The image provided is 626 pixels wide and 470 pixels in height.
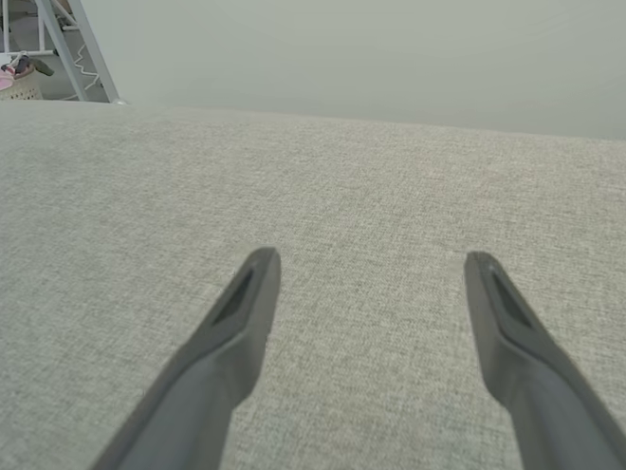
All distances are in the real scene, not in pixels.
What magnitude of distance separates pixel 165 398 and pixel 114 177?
235 millimetres

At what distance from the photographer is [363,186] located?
0.24m

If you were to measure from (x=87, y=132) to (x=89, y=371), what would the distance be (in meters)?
0.24

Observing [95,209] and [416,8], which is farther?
[416,8]

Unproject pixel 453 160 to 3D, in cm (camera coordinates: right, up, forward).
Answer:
(7.9, 4.2, 25.5)

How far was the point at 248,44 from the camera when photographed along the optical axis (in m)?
0.58

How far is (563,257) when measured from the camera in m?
0.18

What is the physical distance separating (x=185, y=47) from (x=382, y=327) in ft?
1.92

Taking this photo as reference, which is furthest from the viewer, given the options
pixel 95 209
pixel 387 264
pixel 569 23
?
pixel 569 23

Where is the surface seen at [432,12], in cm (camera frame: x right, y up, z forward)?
(12.0, 22.4, 45.3)

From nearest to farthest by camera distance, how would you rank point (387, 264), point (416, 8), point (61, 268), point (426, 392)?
point (426, 392), point (387, 264), point (61, 268), point (416, 8)

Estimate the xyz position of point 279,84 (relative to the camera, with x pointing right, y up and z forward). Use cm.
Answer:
(-4.2, 19.3, 59.8)

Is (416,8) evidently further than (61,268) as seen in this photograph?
Yes

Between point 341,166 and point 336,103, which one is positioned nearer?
point 341,166

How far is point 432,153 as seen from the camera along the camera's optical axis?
0.27 metres

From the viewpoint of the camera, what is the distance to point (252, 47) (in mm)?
582

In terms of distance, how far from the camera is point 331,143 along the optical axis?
0.29m

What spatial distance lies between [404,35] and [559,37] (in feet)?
0.50

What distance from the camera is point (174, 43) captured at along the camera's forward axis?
0.64 m

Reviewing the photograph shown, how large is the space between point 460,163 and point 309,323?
0.14 m

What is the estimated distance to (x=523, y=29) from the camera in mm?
421

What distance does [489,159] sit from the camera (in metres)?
0.26

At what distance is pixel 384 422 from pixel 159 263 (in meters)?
0.12
